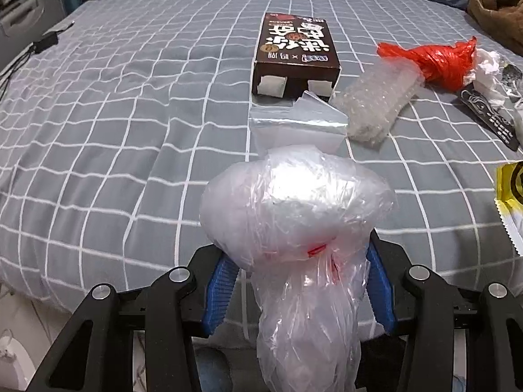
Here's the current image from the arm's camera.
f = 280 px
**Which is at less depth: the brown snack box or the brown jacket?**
The brown snack box.

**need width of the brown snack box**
9.0 cm.

